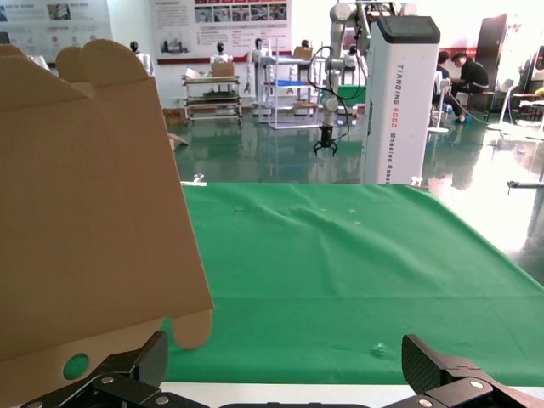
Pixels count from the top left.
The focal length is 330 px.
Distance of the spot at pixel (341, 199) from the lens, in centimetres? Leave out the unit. 76.9
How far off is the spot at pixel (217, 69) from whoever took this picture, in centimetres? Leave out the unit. 565.2
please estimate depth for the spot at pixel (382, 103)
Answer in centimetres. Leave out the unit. 176.7
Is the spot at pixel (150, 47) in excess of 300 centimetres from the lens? yes
